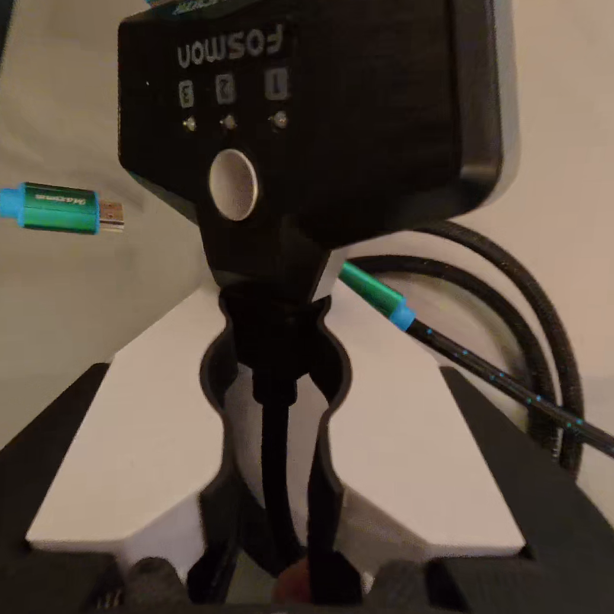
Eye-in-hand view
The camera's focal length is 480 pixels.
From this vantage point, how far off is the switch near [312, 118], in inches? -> around 3.3 in
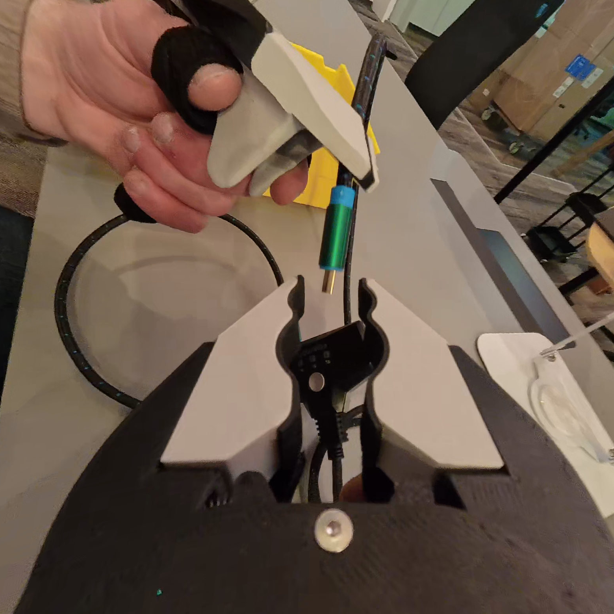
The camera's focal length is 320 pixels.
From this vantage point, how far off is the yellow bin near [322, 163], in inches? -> around 14.3 in
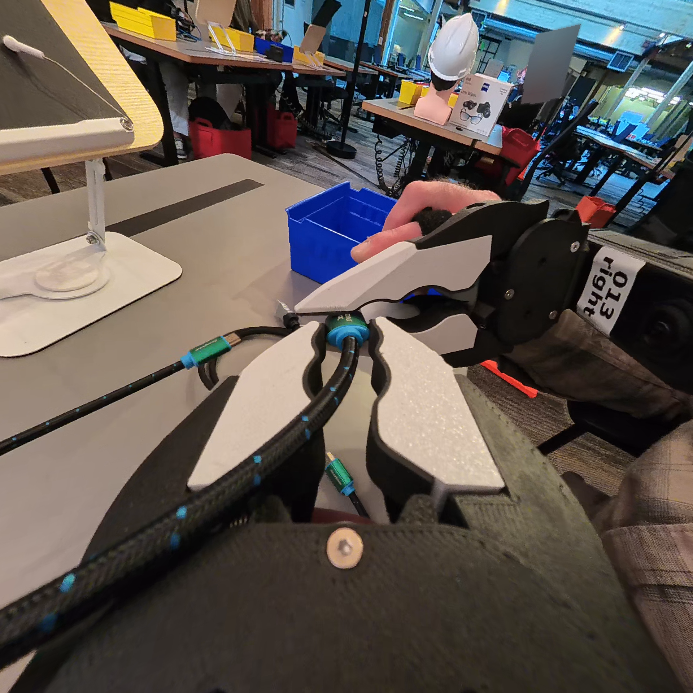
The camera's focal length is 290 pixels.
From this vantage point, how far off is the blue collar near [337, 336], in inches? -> around 5.1 in
